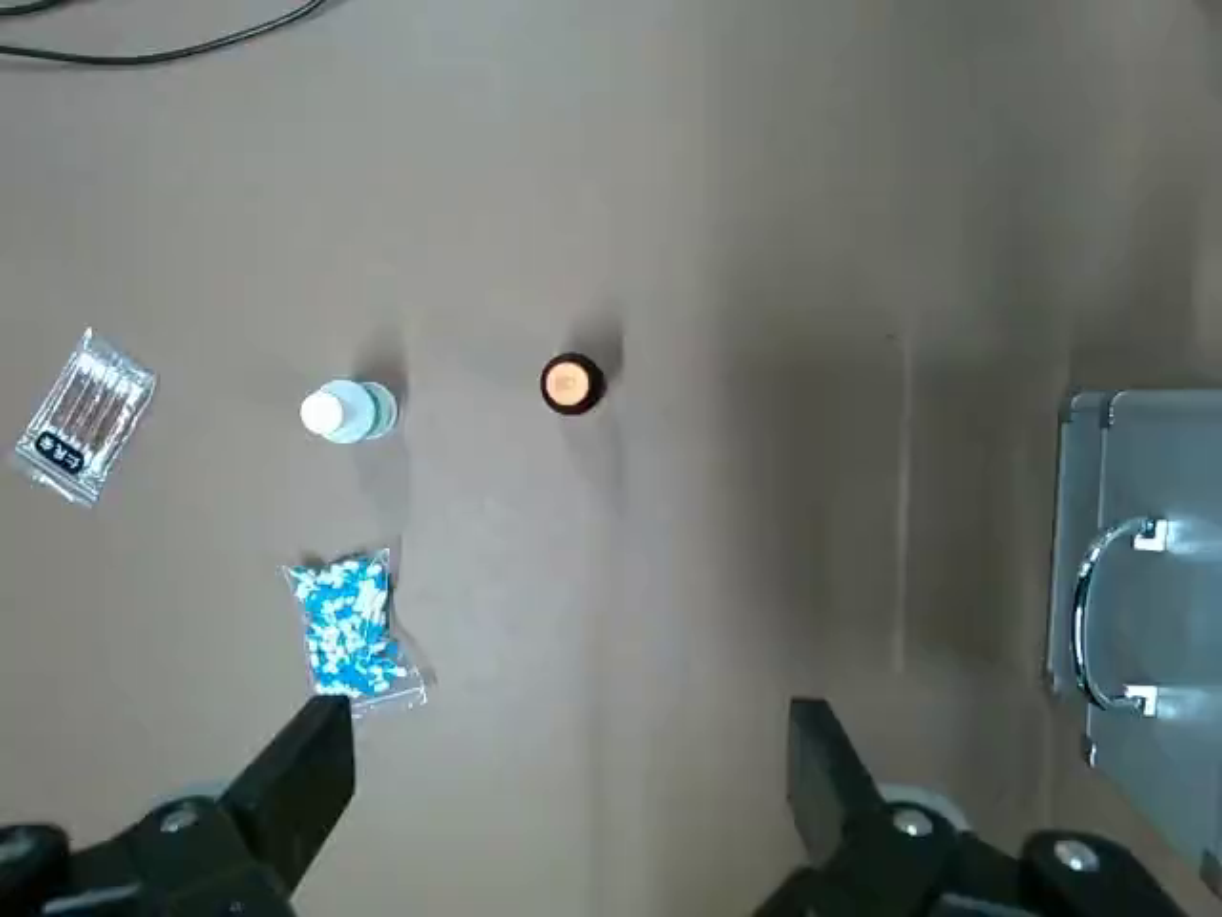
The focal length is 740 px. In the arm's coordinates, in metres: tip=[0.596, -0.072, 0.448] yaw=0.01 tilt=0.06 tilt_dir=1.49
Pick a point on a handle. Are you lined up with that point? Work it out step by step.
Handle: pixel (1142, 530)
Where the gripper would land: (611, 491)
Offset right in the image ≈ 0.309 m
Offset up in the image ≈ -0.005 m
Image right, in the arm's axes = (cos(yaw), sin(yaw)) = (cos(0.01), sin(0.01)) = (1.000, 0.010)
Image up, in the arm's axes = (-sin(yaw), cos(yaw)) = (-0.010, 1.000)
Move = offset right × image right + offset up × image up = 0.309 × (1.000, 0.010) + (-0.005) × (-0.010, 1.000) = (0.309, -0.002) m
Target = tip + move = (0.596, -0.072) + (0.309, -0.002) = (0.905, -0.074) m
Length of the move = √(0.309² + (-0.002)²) = 0.309 m
Lined up (within 0.02 m)? 0.309 ≥ 0.02, so no
